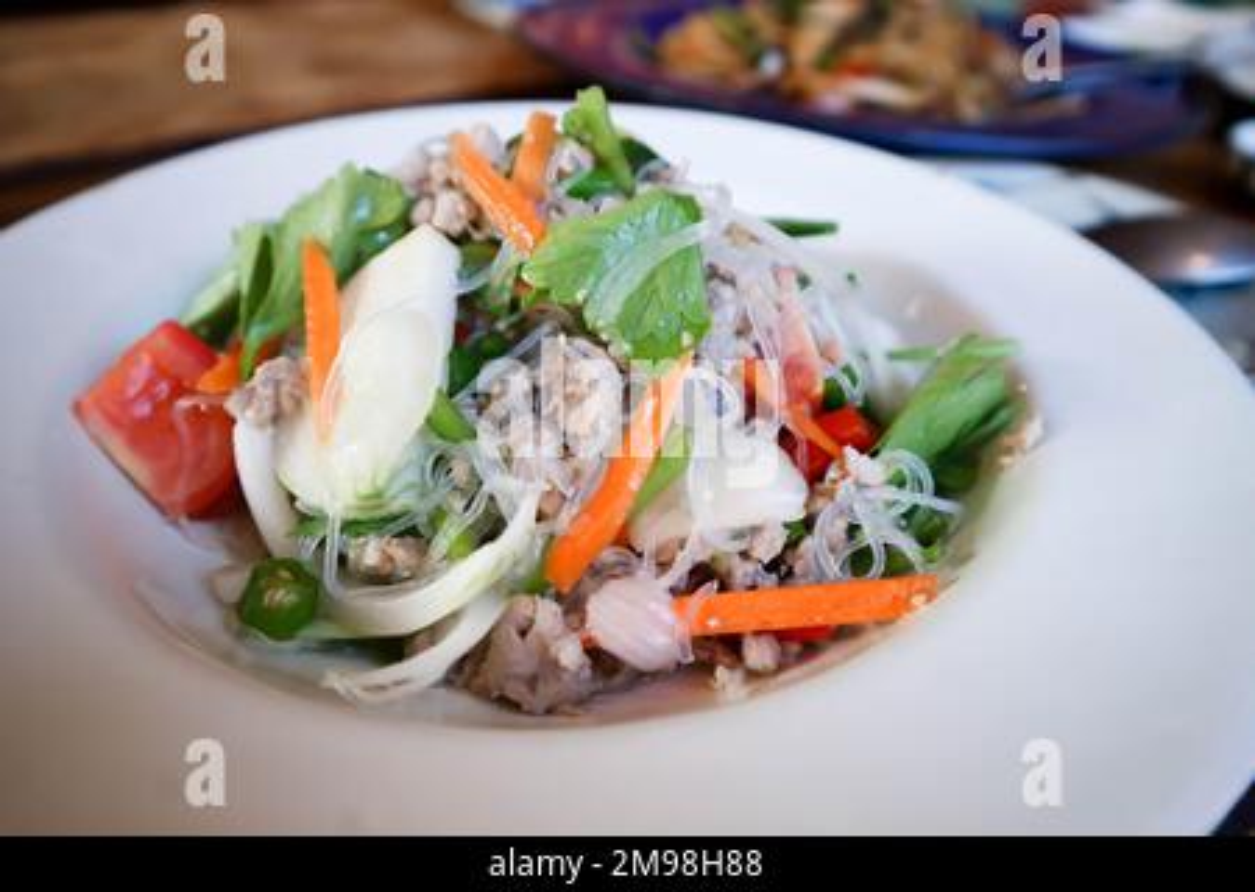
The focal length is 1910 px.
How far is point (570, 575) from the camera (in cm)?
33.5
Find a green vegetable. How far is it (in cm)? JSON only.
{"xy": [324, 221], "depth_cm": 38.2}
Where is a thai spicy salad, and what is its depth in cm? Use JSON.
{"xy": [553, 422], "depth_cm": 34.6}
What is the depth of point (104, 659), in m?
0.29
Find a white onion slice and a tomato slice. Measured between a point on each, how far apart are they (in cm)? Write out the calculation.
White onion slice: at (439, 589), depth ≈ 33.1 cm
Tomato slice: at (163, 422), depth ≈ 36.6 cm
Difference across the image ≈ 6.3 cm
Depth difference = 36.6 − 33.1 = 3.5 cm
Total distance = √(difference across the image² + depth difference²) = √(6.3² + 3.5²) = 7.2 cm
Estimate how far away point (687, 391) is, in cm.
34.5
